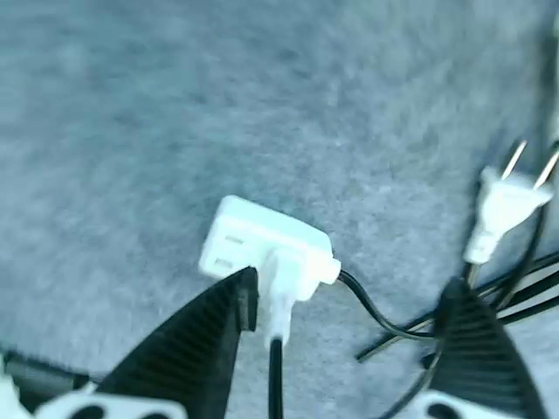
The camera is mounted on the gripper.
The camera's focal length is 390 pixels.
Find the depth of pixel <295, 264>. [centimetres] No need to be exact. Reply in plain English. The range from the camera to pixel <295, 264> is 14 cm.
Pixel <109, 324>: how much farther than pixel <148, 122>? [centimetres] No need to be exact. Reply in plain English. Depth-wise, pixel <109, 324> exceeds pixel <148, 122> by 5 cm.
Which is farther out, pixel <108, 250> or pixel <521, 66>? Reply in plain English. Given pixel <108, 250> and pixel <521, 66>, the farther one from the lens is pixel <108, 250>.
How far does pixel <45, 171> lie from the point of view of this shot? [centimetres] No need to be exact. Reply in plain English. Seen from the camera, pixel <45, 171> lies at a depth of 16 cm.
How far apart, point to point, are pixel <295, 264> and pixel <109, 324>? [centimetres] No need to be exact. Reply in plain English. The distance from pixel <295, 264> to pixel <109, 324> is 11 cm.
In the actual world, pixel <521, 66> is how far from pixel <417, 362>? [centimetres] No need to be exact. Reply in plain English. Pixel <521, 66> and pixel <417, 362> are 15 cm apart.
how far pixel <108, 250> from pixel <45, 171>
[centimetres] No need to be exact. Reply in plain English. The segment joining pixel <108, 250> and pixel <45, 171> has a length of 4 cm.
